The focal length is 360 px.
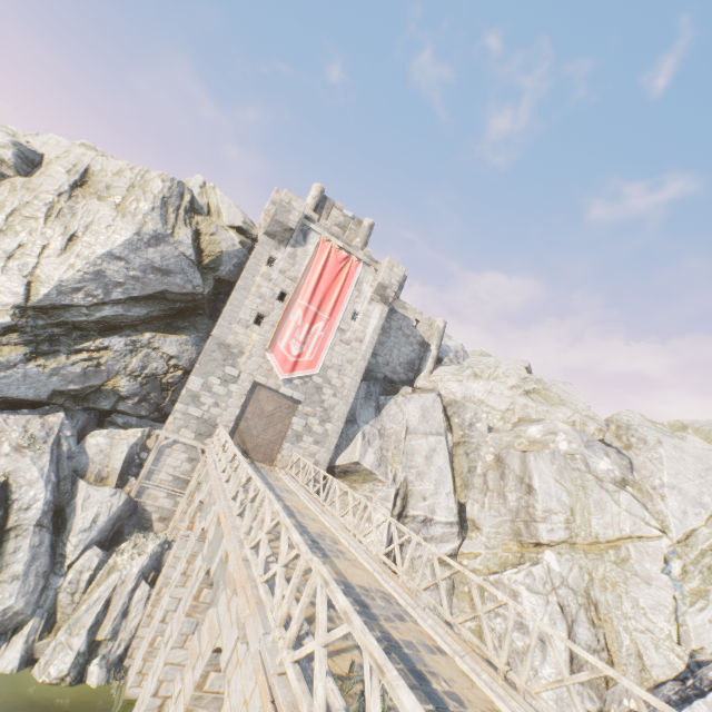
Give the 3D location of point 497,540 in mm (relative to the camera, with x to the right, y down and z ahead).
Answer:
(7850, 10190, 19703)

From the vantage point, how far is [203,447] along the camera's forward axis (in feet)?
59.8

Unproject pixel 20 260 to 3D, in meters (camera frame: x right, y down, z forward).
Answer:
(-14.73, -4.18, 15.63)

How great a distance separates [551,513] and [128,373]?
23.3m

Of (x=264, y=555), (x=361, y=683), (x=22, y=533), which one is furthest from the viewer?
(x=22, y=533)

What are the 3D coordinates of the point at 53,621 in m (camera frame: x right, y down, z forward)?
(-11.42, 10.03, 13.46)

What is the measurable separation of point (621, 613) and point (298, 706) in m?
19.0

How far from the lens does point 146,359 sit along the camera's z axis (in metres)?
18.5

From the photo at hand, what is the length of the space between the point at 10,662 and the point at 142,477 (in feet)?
22.7

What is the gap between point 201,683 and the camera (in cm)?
675

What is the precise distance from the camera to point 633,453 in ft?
70.6

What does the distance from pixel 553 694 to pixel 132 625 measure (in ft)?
56.0

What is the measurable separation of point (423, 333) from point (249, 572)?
23.9 metres

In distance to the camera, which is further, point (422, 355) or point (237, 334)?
point (422, 355)

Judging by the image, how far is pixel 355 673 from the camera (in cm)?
480

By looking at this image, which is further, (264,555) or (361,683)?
(264,555)

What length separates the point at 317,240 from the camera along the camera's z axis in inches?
856

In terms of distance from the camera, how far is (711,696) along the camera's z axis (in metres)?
12.0

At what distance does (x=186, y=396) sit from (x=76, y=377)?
4.72m

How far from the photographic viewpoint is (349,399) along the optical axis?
22016 millimetres

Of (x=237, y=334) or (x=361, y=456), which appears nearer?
(x=237, y=334)

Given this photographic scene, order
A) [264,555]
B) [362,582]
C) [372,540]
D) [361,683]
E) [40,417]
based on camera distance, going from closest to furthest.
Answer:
1. [361,683]
2. [264,555]
3. [362,582]
4. [40,417]
5. [372,540]

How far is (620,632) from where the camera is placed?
15359mm
